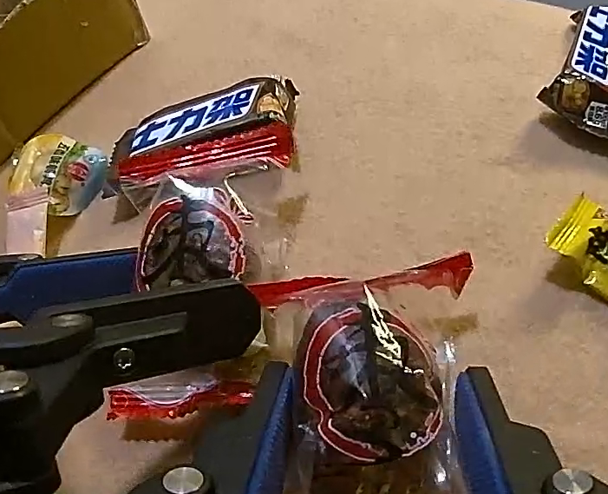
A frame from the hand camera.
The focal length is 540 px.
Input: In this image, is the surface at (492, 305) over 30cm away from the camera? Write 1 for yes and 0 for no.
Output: 0
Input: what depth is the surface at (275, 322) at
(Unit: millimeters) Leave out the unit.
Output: 133
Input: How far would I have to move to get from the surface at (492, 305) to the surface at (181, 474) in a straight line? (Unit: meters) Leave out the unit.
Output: 0.093
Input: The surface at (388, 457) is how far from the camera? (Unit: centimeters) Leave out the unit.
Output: 9.4
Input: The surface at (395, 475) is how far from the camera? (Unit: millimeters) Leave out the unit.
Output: 102
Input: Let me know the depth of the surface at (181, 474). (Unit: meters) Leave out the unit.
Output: 0.077
